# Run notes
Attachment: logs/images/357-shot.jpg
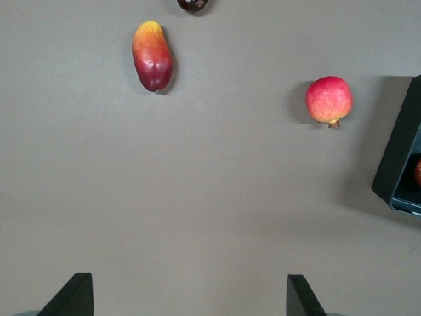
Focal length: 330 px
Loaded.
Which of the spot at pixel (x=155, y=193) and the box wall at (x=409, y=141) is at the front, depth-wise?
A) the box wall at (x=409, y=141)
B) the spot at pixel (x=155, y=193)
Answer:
A
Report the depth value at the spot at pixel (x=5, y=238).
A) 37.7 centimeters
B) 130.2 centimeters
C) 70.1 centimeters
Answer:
C
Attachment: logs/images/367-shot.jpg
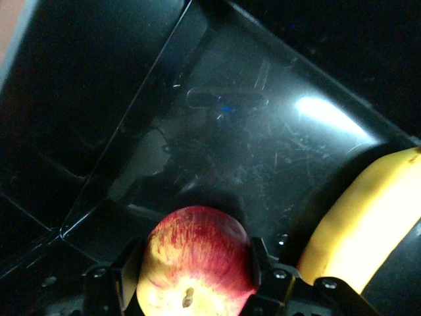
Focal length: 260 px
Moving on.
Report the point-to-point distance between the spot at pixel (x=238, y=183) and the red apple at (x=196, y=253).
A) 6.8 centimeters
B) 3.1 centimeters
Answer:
A
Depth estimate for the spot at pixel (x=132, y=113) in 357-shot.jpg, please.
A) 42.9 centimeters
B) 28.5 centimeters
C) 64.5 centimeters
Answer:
C
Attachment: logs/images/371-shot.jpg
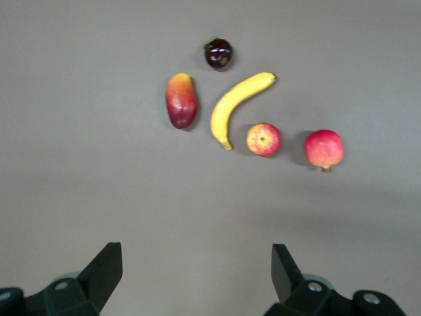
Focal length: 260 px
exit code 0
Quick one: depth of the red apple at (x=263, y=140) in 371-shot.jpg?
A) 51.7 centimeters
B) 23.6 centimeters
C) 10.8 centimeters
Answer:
A
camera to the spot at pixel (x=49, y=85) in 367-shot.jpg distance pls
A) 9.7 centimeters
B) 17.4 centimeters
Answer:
A
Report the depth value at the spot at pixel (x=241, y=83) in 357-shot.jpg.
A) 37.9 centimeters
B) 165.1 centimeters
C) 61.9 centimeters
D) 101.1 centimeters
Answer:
C
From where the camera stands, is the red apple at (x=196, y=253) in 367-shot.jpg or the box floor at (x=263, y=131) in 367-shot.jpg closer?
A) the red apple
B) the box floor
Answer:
A
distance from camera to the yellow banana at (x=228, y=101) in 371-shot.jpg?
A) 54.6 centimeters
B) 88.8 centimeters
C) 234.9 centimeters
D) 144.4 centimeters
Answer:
A
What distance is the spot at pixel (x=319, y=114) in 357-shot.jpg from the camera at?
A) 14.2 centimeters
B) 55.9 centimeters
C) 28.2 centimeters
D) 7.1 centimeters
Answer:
B
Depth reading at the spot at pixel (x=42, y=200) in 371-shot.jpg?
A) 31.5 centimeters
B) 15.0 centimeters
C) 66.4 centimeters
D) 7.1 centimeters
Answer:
C
